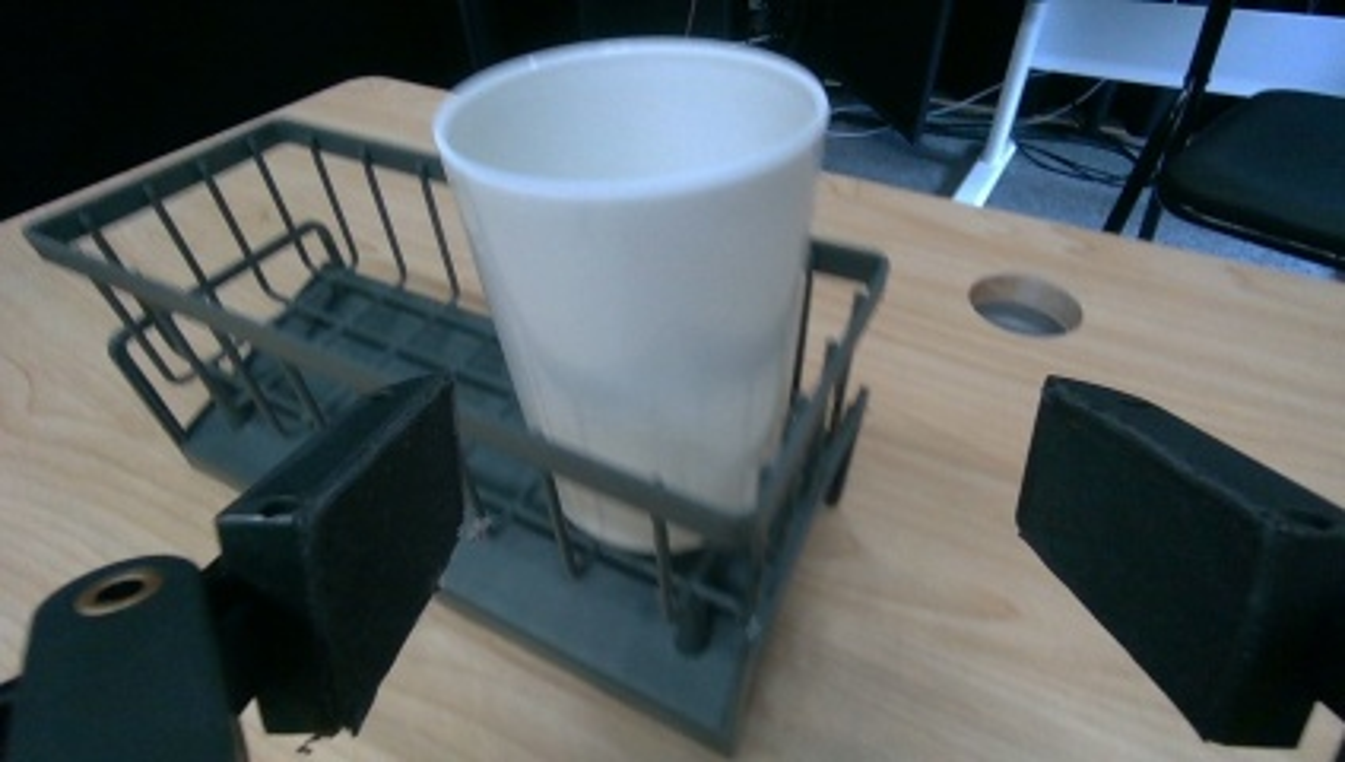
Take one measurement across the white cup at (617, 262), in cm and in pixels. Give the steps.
Actual size ~ 6.3 cm
Endpoints: (473, 243), (800, 287)
Apparent size = sqrt((800 - 473)**2 + (287 - 243)**2) = 330 px
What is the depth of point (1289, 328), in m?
0.304
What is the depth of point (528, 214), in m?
0.111
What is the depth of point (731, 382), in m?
0.139
